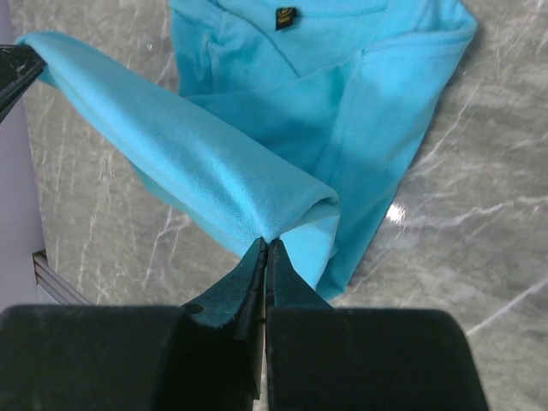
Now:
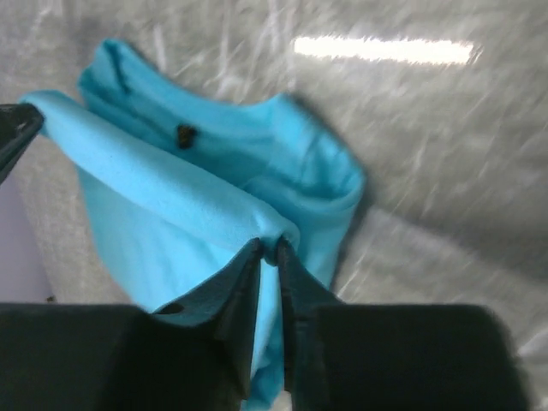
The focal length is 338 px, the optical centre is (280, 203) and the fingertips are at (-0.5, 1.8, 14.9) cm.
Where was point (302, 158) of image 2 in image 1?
[419, 13]
